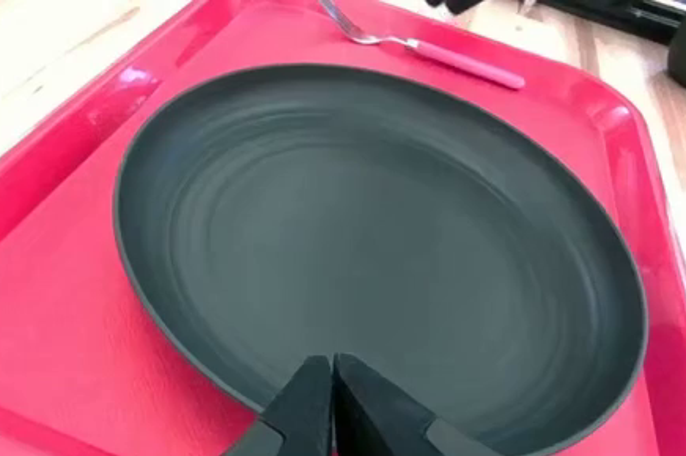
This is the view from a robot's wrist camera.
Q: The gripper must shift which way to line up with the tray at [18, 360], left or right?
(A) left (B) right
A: A
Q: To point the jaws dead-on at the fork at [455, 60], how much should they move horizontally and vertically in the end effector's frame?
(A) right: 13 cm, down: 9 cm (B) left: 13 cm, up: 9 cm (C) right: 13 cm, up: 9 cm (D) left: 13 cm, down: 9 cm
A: C
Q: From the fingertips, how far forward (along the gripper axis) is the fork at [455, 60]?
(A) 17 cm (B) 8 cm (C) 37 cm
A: C
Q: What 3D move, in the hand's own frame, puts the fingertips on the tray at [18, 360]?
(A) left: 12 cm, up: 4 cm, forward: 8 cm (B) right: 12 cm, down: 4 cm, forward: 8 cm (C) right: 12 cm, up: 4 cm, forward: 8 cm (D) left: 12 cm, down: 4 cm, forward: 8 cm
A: D
